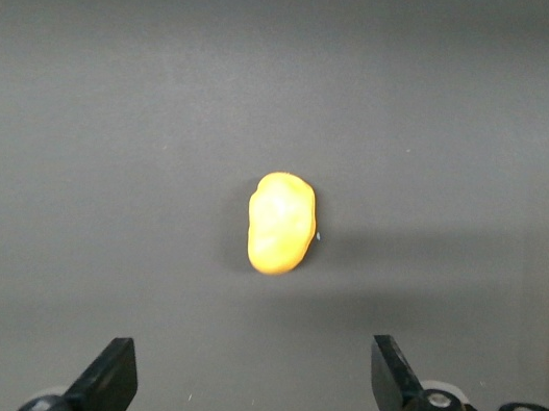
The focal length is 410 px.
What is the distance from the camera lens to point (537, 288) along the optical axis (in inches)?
15.70

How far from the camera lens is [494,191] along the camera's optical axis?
0.391m

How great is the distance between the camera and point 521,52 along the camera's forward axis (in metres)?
0.377

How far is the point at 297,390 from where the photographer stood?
421 mm

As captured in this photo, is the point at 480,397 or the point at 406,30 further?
the point at 480,397

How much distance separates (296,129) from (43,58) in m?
0.257

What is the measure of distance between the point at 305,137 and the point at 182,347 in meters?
0.250

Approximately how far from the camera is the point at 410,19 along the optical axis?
37.8 cm

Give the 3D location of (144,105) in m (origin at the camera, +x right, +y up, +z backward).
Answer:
(-0.127, 0.098, -0.397)

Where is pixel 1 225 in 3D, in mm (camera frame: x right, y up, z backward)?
(-281, -20, -416)

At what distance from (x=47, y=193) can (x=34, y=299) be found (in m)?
0.114

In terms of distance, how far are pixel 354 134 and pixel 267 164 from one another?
90mm

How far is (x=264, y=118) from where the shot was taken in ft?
1.290

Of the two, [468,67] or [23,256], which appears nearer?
[468,67]

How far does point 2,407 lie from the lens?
437 mm

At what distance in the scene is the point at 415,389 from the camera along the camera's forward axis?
114 mm

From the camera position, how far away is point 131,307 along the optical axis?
41.9cm

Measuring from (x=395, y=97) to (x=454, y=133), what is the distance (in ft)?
0.222

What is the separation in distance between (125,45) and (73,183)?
0.480ft

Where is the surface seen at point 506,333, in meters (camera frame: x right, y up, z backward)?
(0.238, -0.131, -0.405)

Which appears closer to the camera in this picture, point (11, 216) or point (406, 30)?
point (406, 30)
